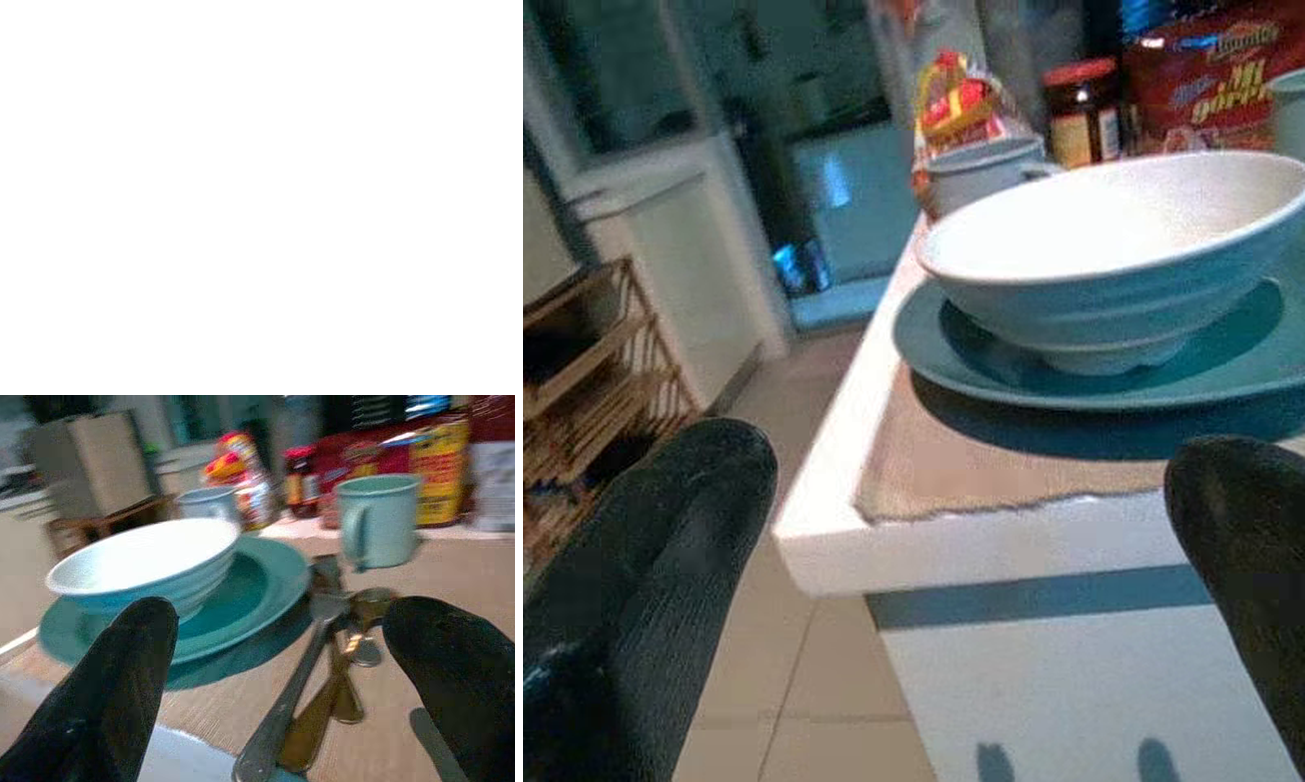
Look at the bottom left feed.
Judging by depth only, is the surface at 332,730 nearer to the viewer than the surface at 150,613? Write 1 for yes and 0 for no.
0

Judging by depth only, is the surface at 361,754 nearer to the viewer than the pale green mug located at 376,518? Write 1 for yes and 0 for no.
1

Judging by depth only, is the surface at 189,579 nearer to the viewer than the surface at 153,636? Write 1 for yes and 0 for no.
0

